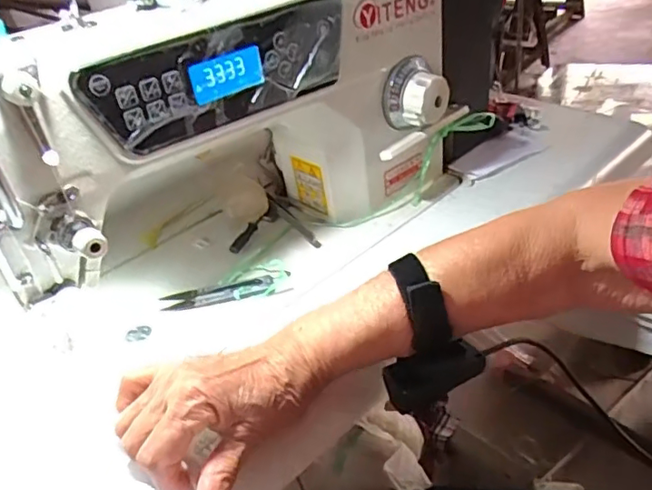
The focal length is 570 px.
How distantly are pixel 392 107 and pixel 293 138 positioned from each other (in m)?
0.092

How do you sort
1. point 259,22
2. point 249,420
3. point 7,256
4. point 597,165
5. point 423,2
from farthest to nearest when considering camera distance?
point 597,165, point 423,2, point 259,22, point 7,256, point 249,420

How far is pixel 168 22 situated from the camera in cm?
39.7

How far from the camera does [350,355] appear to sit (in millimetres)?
355

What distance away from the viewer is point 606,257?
33.2 centimetres

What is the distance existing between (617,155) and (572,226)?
33.3cm

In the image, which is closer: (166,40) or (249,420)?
(249,420)

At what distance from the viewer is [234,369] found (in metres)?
0.337

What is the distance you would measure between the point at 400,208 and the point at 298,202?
4.07 inches

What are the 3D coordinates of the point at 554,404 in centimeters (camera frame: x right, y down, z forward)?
(46.5, 32.4, 109.6)

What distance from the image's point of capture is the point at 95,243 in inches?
14.18

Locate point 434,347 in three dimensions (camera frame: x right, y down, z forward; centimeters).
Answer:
(7.2, 6.9, 36.6)

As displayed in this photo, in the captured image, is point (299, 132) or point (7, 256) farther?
point (299, 132)

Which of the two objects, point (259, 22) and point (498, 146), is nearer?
point (259, 22)

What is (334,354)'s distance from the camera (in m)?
0.353

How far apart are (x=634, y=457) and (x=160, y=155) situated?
3.288ft

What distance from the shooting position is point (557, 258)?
1.142ft

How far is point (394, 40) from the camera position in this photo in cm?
49.4

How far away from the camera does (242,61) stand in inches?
16.29

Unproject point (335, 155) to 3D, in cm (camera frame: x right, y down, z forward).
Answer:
(1.0, -7.7, 51.2)

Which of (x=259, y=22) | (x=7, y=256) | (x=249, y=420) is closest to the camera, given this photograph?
(x=249, y=420)

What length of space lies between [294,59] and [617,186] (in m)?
0.241

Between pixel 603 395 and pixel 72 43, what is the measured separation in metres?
1.138
